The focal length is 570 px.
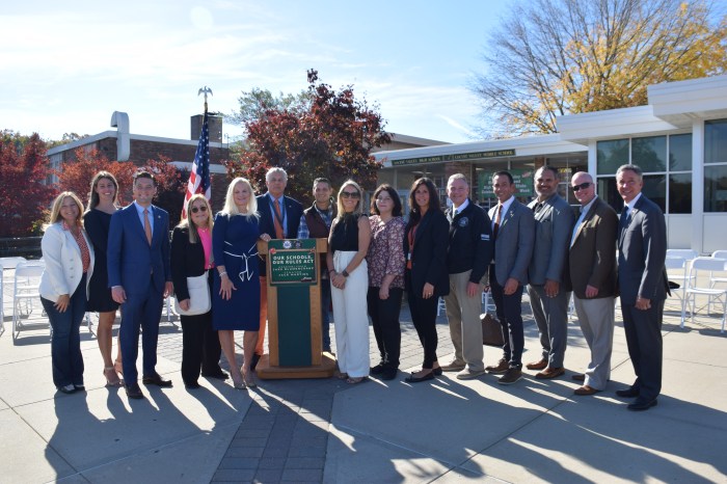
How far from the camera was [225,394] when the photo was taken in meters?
5.18

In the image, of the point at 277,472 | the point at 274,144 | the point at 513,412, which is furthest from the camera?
the point at 274,144

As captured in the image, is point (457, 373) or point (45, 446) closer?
point (45, 446)

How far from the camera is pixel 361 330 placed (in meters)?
5.50

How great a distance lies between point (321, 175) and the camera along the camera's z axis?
1100 cm

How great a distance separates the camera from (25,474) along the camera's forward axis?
142 inches

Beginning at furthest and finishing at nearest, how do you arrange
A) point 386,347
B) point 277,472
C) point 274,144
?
point 274,144 > point 386,347 > point 277,472

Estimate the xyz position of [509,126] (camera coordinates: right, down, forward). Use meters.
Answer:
(7.77, -6.17, 30.19)

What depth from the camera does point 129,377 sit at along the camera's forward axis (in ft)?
16.7

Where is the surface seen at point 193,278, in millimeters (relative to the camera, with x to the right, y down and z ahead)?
(-1575, 342, 5258)

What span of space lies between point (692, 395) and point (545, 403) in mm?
1284

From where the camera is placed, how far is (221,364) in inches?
247

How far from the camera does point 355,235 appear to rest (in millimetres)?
5465

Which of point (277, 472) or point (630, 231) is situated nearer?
point (277, 472)

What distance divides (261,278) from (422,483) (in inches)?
125

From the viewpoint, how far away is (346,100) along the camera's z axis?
1096 centimetres

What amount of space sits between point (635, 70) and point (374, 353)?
78.9ft

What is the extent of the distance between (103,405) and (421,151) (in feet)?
61.2

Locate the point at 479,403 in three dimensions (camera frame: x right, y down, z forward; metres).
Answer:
(0.98, 1.37, 4.80)

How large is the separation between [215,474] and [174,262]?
2.23m

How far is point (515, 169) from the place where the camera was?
22.2 m

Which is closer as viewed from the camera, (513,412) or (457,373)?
(513,412)

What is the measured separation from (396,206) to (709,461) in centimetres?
329
